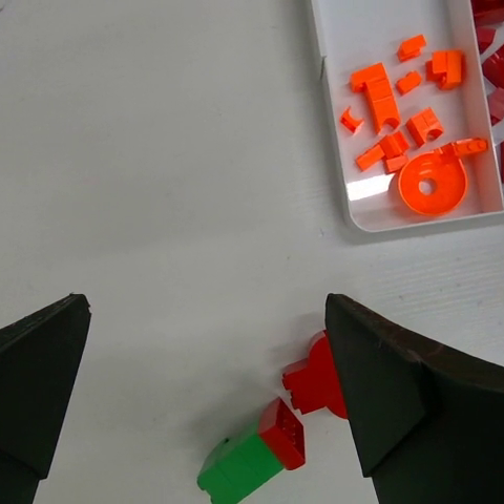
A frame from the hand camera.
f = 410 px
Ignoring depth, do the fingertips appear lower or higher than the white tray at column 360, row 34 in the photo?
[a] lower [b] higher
[a] lower
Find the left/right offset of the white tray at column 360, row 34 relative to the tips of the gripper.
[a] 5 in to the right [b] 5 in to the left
[a] 5 in to the right
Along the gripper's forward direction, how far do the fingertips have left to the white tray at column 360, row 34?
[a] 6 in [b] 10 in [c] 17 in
[b] 10 in
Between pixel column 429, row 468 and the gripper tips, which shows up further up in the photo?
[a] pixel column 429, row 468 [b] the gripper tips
[b] the gripper tips
